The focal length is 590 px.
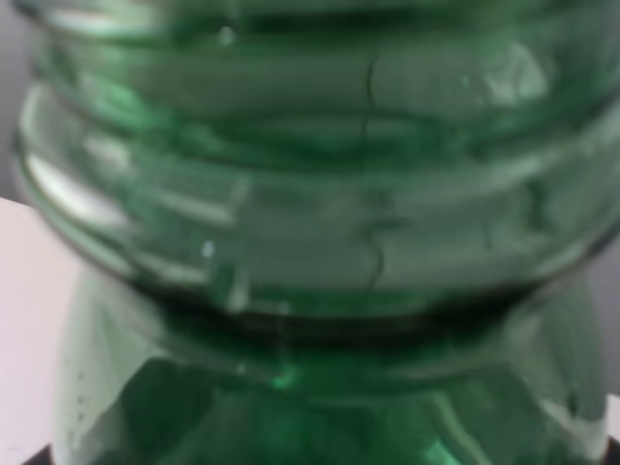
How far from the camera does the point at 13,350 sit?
256 millimetres

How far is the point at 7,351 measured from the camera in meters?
0.26
